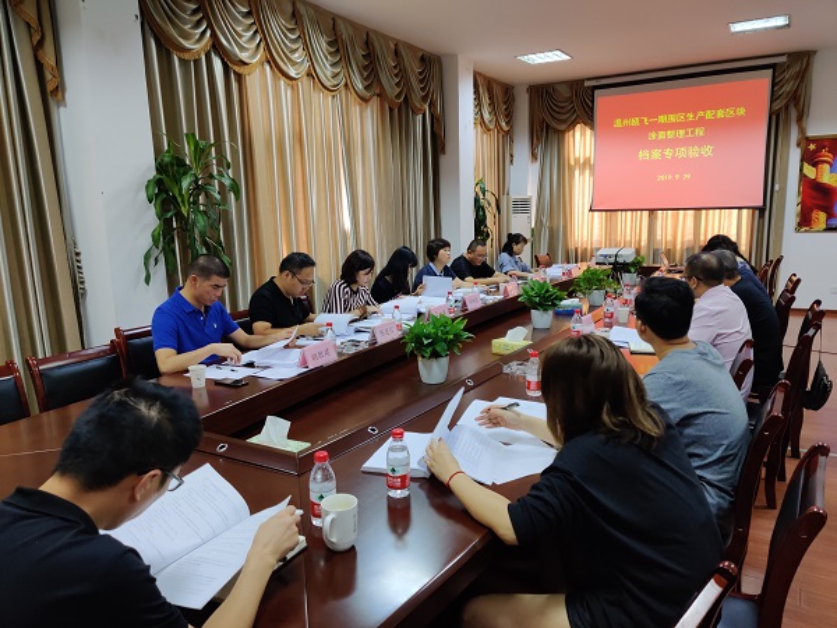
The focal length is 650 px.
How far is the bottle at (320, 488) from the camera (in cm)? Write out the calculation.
Edges: (321, 449), (321, 526)
Physical span: about 19.1 cm
Span in the image = 526 - 449 = 77 px
Distance from the camera = focal length * physical span / span in the image = 650 * 19.1 / 77 = 161.2 cm
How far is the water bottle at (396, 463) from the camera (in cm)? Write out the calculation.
Edges: (398, 428), (398, 499)
Physical span: about 19.3 cm
Span in the image = 499 - 428 = 71 px
Distance from the camera = focal length * physical span / span in the image = 650 * 19.3 / 71 = 176.7 cm
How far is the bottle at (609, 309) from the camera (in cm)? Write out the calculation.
Edges: (609, 293), (608, 329)
Physical span: about 21.9 cm
Span in the image = sqrt((609 - 608)^2 + (329 - 293)^2) = 36 px
Distance from the camera = focal length * physical span / span in the image = 650 * 21.9 / 36 = 395.4 cm
